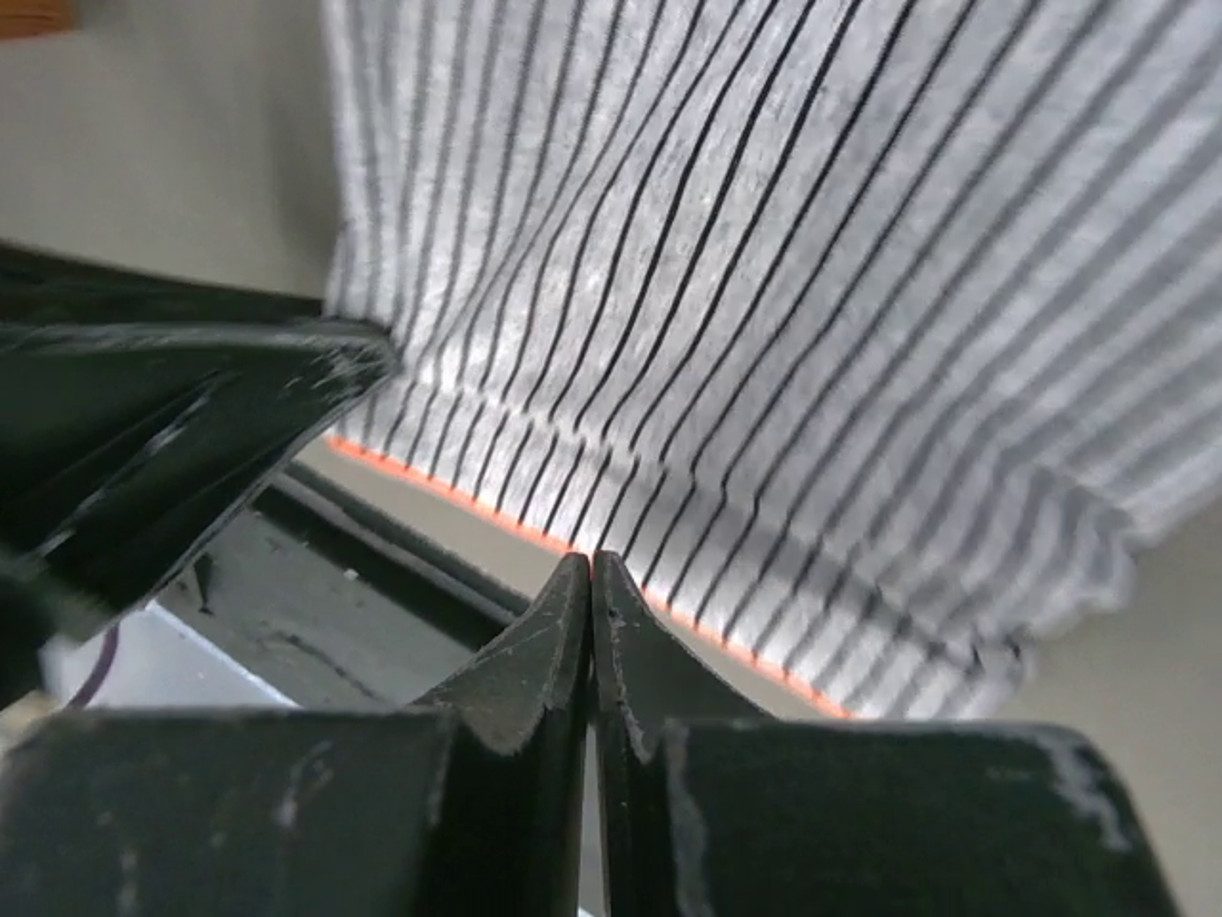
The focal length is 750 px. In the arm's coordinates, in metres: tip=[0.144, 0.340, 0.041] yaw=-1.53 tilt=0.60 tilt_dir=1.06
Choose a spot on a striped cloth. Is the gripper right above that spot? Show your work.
Striped cloth: pixel (808, 306)
Going straight down, the gripper lands at: (627, 528)
Gap right in the image ≈ 0.028 m
Gap up in the image ≈ 0.053 m
Image right, in the arm's axes = (cos(yaw), sin(yaw)) = (cos(-1.53), sin(-1.53)) = (0.041, -0.999)
Image up, in the arm's axes = (-sin(yaw), cos(yaw)) = (0.999, 0.041)
Move = gap right * image right + gap up * image up = 0.028 * (0.041, -0.999) + 0.053 * (0.999, 0.041) = (0.054, -0.026) m
New position = tip + move = (0.144, 0.340) + (0.054, -0.026) = (0.198, 0.314) m
Length of the move = sqrt(0.054^2 + (-0.026)^2) = 0.060 m
Lined up (within 0.02 m)? 0.060 >= 0.02, so no
